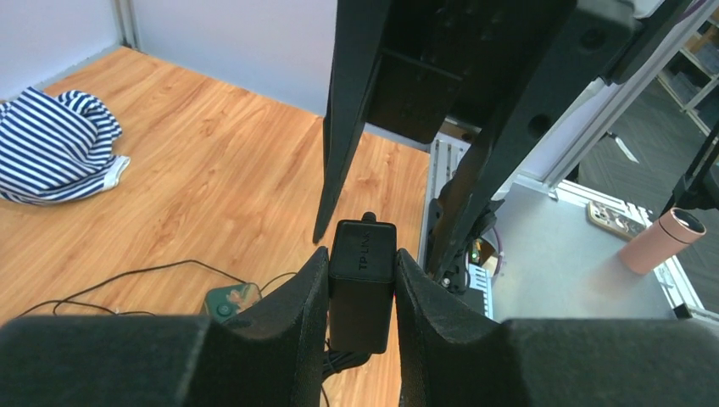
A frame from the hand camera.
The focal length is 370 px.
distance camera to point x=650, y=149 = 320.1 centimetres
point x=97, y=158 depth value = 52.0 centimetres
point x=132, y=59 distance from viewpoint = 75.7 centimetres
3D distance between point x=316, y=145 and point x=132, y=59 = 43.3 centimetres
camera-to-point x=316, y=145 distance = 73.0 centimetres
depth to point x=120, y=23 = 79.0 centimetres
